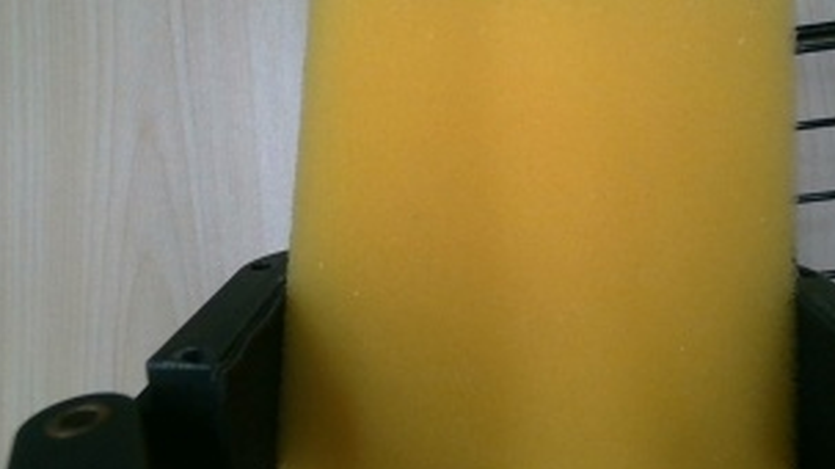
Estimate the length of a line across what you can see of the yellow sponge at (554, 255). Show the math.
Actual size ≈ 6.0 cm
Endpoints: (293, 253), (789, 258)
Size in the image = √((789 − 293)² + (258 − 253)²) = 496 px
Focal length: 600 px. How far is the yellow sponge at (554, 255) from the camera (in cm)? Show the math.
Distance = focal length × actual size ÷ size in the image = 600 × 6.0 ÷ 496 = 7.3 cm
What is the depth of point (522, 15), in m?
0.072
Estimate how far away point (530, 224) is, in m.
0.069
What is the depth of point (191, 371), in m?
0.062
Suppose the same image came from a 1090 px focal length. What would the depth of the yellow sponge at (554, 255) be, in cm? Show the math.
Distance = focal length × actual size ÷ size in the image = 1090 × 6.0 ÷ 496 = 13.2 cm
